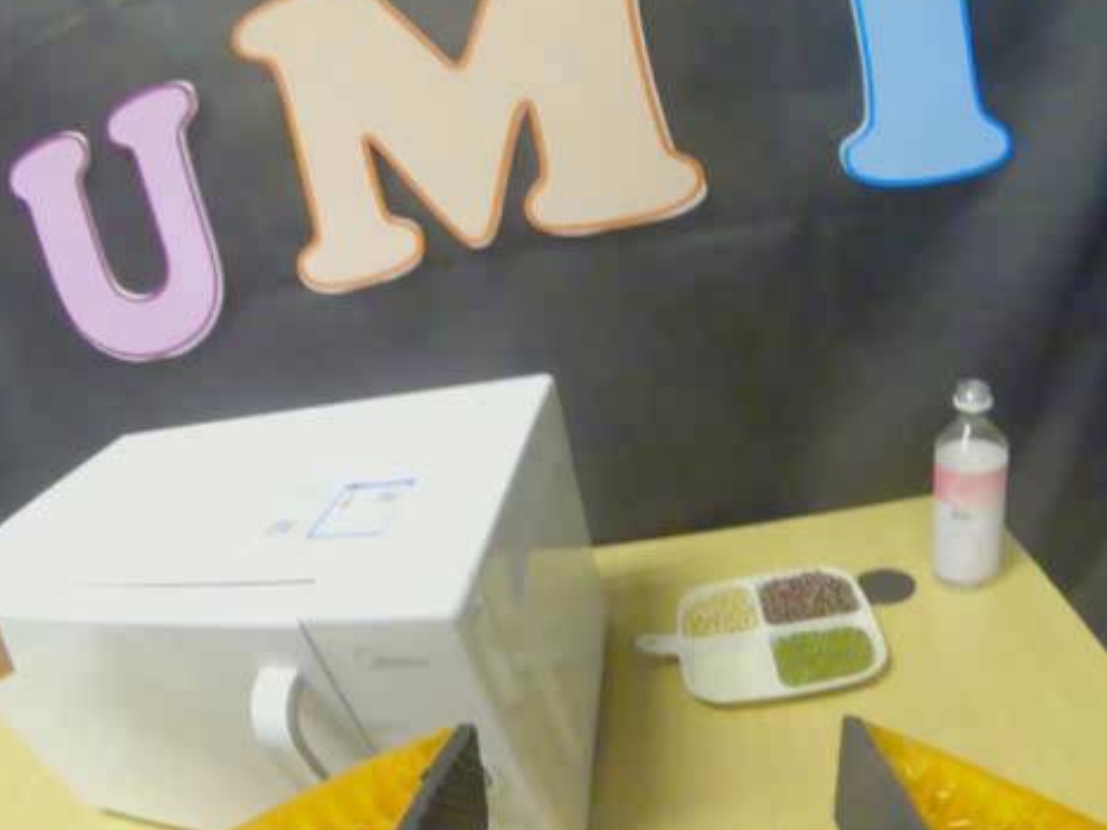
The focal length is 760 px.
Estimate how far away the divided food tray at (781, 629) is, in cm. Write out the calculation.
Physical span ≈ 16.5 cm
Edge pixels: (669, 655), (877, 620)
Apparent span = √((877 − 669)² + (655 − 620)²) = 211 px
Depth = focal length × physical span / apparent span = 760 × 16.5 / 211 = 59.4 cm
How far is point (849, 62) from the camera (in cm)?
54.8
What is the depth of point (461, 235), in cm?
60.4
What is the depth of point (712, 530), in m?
0.739
